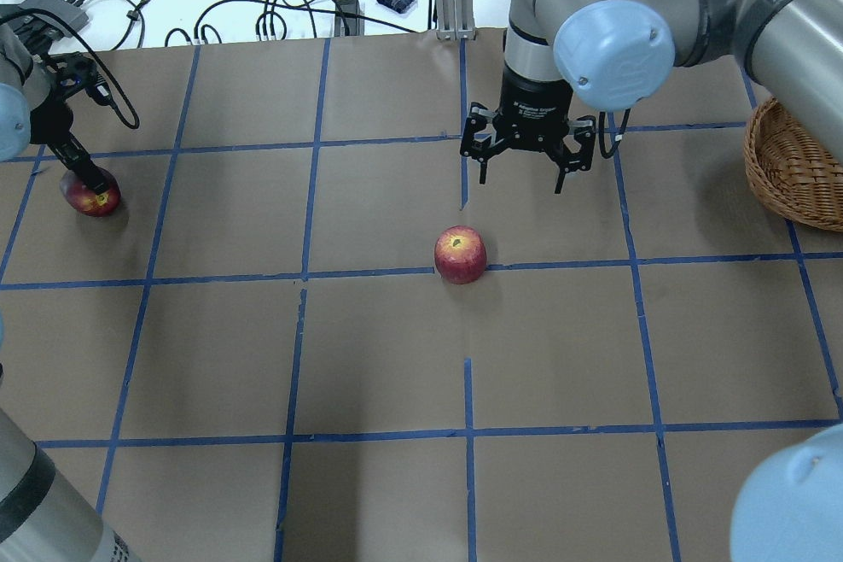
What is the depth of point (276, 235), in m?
0.927
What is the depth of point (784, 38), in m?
0.397
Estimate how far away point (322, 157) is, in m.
0.986
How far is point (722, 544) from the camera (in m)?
0.717
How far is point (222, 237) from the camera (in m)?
0.937
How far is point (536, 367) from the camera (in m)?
0.819
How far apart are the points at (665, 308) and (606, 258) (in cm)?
11.0
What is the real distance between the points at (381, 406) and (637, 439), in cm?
33.9
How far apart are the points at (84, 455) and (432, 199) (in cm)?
60.4
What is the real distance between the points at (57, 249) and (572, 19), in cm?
88.5
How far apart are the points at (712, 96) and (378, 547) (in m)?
0.857
